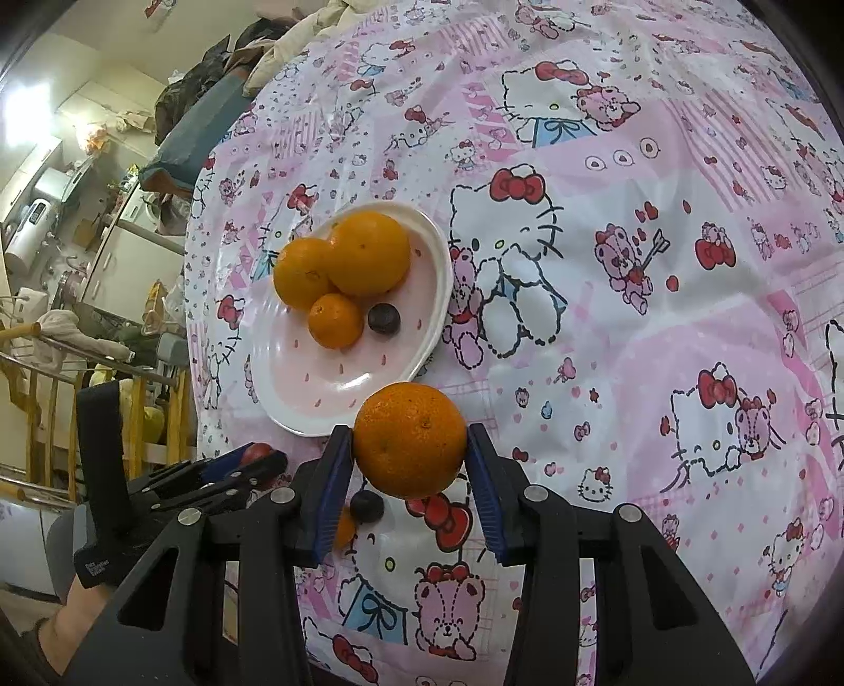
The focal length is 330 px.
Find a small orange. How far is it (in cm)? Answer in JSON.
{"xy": [409, 439], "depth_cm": 10.6}
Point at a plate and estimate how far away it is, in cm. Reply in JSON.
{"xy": [309, 387], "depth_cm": 25.8}
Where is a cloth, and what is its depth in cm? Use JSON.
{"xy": [634, 196], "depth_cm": 14.5}
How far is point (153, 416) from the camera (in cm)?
138.2
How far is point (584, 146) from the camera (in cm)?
17.0
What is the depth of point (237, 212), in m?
0.41
